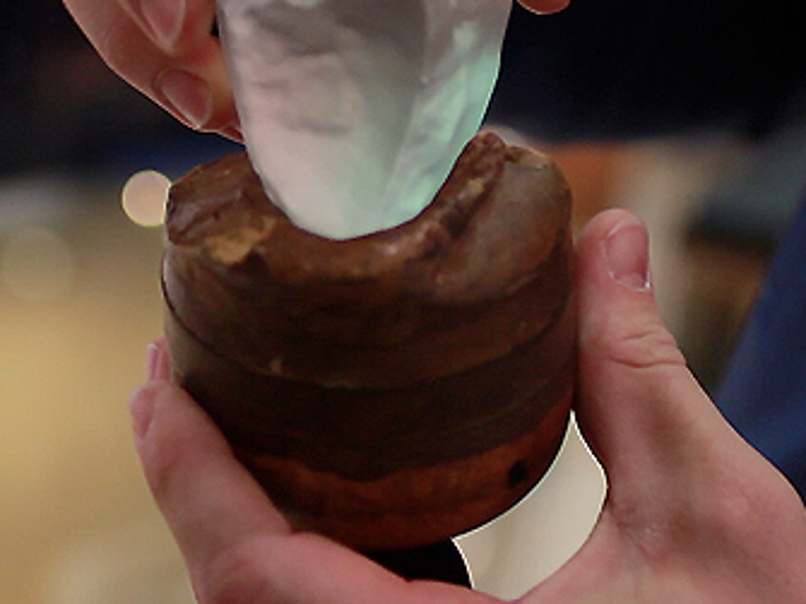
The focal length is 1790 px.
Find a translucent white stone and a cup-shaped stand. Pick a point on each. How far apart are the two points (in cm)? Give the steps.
Translucent white stone: at (383, 20), depth ≈ 36.4 cm
Cup-shaped stand: at (381, 345), depth ≈ 36.3 cm
Difference in the image plane ≈ 6.6 cm
Depth difference = 36.4 - 36.3 = 0.1 cm
Total distance = sqrt(difference in the image plane^2 + depth difference^2) = sqrt(6.6^2 + 0.1^2) = 6.6 cm
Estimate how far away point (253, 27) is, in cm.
37.4
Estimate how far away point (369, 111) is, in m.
0.37
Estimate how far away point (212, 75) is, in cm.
41.1
